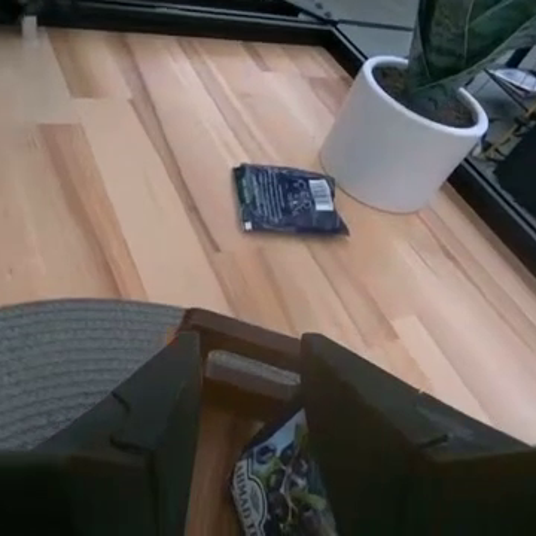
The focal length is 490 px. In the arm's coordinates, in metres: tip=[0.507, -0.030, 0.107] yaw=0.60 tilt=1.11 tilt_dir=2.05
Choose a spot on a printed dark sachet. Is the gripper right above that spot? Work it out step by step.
Printed dark sachet: at (270, 474)
Where the gripper would land: (167, 505)
Error right in the picture ≈ 0.029 m
Error up in the picture ≈ 0.002 m
Picture right, in the arm's axes = (cos(yaw), sin(yaw)) = (cos(0.60), sin(0.60)) = (0.825, 0.565)
Picture up, in the arm's axes = (-sin(yaw), cos(yaw)) = (-0.565, 0.825)
Move = error right × picture right + error up × picture up = 0.029 × (0.825, 0.565) + 0.002 × (-0.565, 0.825) = (0.023, 0.018) m
New position = tip + move = (0.507, -0.030) + (0.023, 0.018) = (0.530, -0.012) m
Length of the move = √(0.023² + 0.018²) = 0.029 m
Lined up (within 0.02 m)? 0.029 ≥ 0.02, so no
